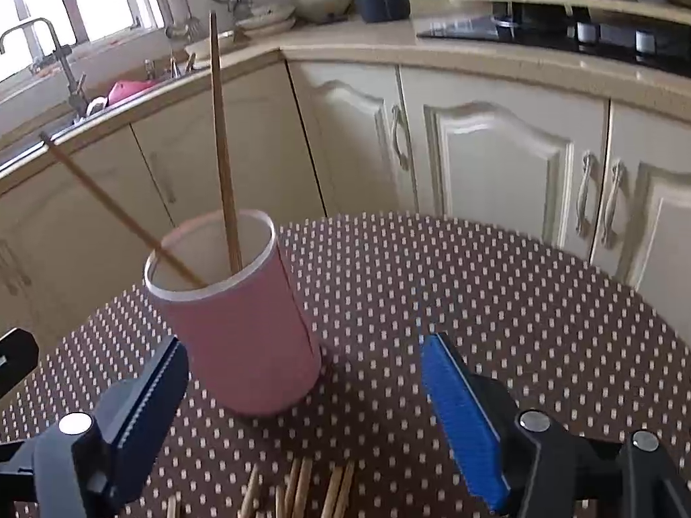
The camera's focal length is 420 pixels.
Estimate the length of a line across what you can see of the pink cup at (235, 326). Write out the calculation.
Real span ≈ 13.7 cm
Edges: (195, 217), (267, 414)
Span in pixels = √((267 - 195)² + (414 - 217)²) = 210 px
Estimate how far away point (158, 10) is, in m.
1.305
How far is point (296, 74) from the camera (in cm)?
103.1
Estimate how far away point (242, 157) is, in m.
1.078
